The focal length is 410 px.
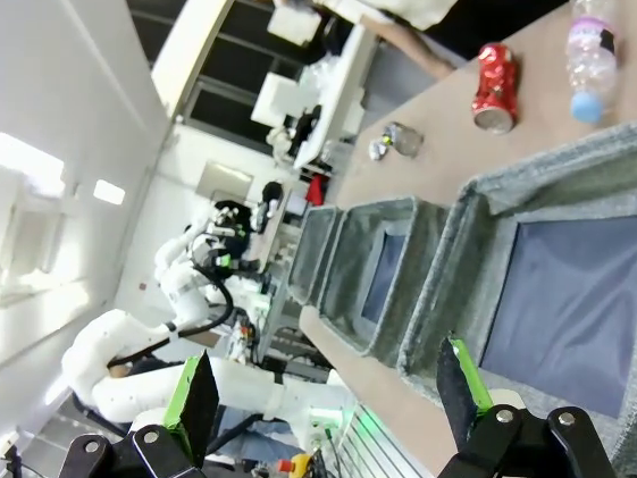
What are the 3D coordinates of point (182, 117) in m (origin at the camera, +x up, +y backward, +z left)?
(1.823, -5.803, 2.027)

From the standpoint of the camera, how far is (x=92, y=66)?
2.84 meters

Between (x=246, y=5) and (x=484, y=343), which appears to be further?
(x=246, y=5)

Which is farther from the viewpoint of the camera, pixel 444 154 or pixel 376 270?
pixel 376 270

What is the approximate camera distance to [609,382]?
24.0cm

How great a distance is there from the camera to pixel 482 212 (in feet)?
1.41

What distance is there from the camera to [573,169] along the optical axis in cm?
28.0

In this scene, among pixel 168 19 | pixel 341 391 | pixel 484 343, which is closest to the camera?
pixel 484 343

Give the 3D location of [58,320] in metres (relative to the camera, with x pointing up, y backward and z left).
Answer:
(-0.806, -3.534, 2.603)

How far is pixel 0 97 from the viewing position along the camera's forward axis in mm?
1756

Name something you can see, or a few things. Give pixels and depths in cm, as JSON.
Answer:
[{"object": "red can", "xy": [495, 87], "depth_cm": 48.3}]

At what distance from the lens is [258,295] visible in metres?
2.57

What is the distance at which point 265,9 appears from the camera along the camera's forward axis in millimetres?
5442

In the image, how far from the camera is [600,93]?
1.019 feet

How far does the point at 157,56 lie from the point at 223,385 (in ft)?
17.15

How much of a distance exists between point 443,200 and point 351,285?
0.25m

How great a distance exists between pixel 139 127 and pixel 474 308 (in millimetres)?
5092

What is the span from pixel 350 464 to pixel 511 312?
0.69 metres
